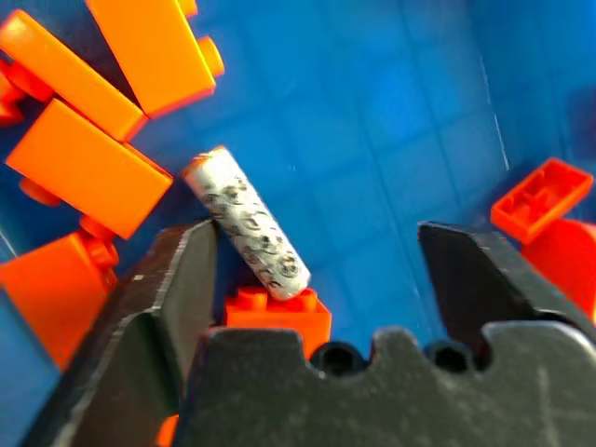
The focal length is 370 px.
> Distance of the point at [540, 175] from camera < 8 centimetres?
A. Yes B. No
B
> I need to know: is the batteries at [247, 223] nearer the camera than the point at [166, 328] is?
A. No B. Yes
A
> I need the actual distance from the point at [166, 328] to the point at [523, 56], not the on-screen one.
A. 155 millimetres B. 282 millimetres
A
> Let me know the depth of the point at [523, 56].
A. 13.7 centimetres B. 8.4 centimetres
A
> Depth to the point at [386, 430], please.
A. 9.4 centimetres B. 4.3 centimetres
B
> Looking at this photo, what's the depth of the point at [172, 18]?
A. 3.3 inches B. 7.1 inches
A
